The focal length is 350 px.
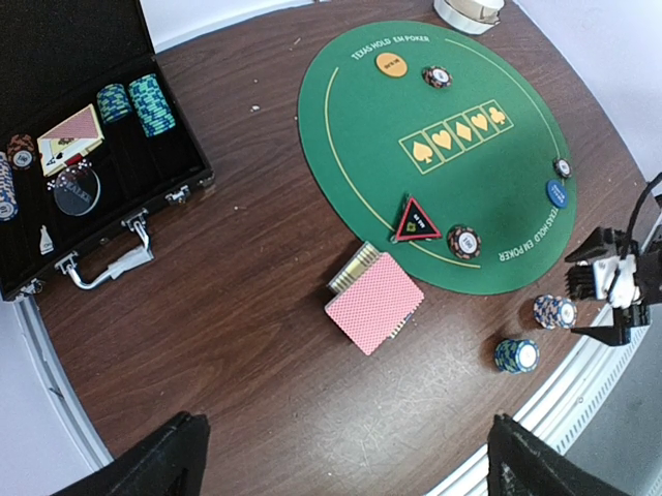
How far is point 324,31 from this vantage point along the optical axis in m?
0.469

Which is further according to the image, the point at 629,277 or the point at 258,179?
the point at 258,179

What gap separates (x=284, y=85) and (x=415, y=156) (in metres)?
0.202

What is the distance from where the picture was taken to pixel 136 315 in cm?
32.9

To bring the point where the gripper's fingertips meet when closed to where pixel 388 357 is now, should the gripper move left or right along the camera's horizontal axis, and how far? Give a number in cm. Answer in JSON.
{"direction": "right", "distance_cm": 5.3}

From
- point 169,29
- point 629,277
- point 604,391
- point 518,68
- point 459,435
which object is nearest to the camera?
point 629,277

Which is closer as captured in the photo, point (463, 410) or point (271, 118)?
point (463, 410)

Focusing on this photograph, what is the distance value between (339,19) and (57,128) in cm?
45.7

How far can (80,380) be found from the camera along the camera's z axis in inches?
11.70

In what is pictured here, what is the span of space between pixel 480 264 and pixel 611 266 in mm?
177

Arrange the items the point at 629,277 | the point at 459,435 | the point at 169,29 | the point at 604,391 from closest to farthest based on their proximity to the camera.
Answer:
the point at 629,277 → the point at 459,435 → the point at 169,29 → the point at 604,391

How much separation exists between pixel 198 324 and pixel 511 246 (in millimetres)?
412

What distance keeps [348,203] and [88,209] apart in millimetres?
310

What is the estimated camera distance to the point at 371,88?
45.6 centimetres

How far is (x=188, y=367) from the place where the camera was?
0.331 m

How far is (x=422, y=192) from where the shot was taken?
0.432 metres

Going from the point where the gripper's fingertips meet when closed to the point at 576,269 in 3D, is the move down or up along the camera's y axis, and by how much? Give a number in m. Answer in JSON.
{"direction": "up", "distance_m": 0.043}

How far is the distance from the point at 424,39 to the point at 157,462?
0.644m

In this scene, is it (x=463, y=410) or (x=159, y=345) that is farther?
(x=463, y=410)

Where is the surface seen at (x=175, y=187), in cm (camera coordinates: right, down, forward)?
(-17.5, -7.5, 33.6)

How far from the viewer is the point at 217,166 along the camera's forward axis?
1.263ft

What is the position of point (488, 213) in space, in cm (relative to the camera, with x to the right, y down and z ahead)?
(20.5, -6.2, 44.9)

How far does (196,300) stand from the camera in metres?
0.348

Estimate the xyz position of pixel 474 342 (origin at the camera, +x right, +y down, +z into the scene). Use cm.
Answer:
(16.8, 10.5, 40.5)

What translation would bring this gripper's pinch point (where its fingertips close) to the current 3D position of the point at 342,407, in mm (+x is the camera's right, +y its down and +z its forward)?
(2, 109, 262)

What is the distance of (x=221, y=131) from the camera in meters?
0.396

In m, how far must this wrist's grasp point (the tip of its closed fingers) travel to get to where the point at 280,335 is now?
0.275
